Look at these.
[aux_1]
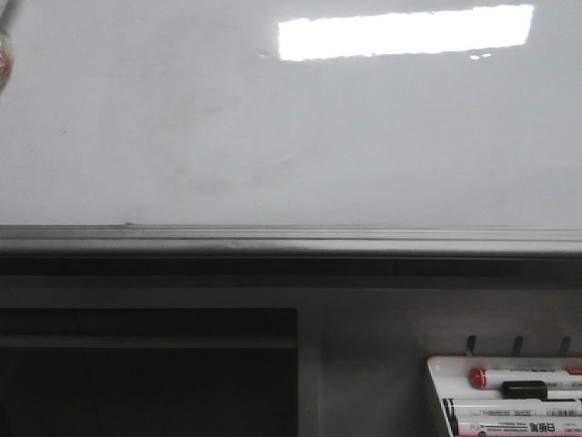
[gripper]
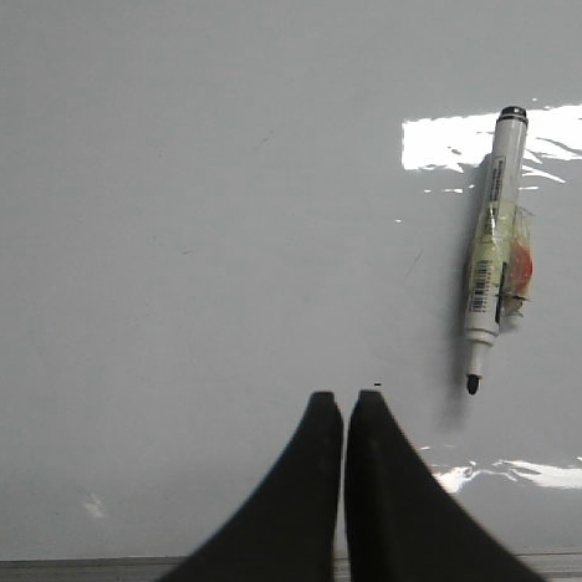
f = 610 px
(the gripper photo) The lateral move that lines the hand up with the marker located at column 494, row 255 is 68 mm to the right.
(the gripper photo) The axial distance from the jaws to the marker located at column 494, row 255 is 155 mm.
